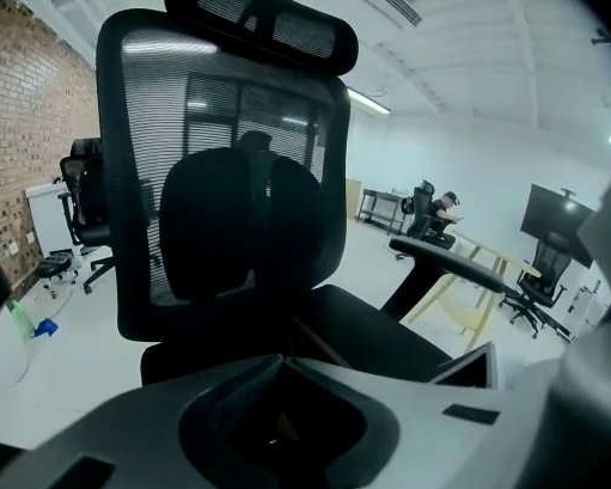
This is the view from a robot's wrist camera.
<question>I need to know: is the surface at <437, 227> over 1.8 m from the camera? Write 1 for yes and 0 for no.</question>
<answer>1</answer>
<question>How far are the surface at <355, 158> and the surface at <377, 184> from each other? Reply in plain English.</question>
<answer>The distance separating the surface at <355, 158> and the surface at <377, 184> is roughly 1.02 m.</answer>
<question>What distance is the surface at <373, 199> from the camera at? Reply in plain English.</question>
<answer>The distance between the lens and the surface at <373, 199> is 5.49 m.</answer>
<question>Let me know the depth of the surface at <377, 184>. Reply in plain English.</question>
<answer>Looking through the camera, the surface at <377, 184> is about 5.38 m away.</answer>
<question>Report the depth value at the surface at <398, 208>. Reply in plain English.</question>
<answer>The surface at <398, 208> lies at roughly 4.72 m from the camera.</answer>
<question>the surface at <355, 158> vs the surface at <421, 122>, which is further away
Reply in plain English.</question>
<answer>Measured from the camera, the farther of the surface at <355, 158> and the surface at <421, 122> is the surface at <355, 158>.</answer>
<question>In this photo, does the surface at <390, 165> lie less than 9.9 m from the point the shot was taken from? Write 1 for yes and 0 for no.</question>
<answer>1</answer>
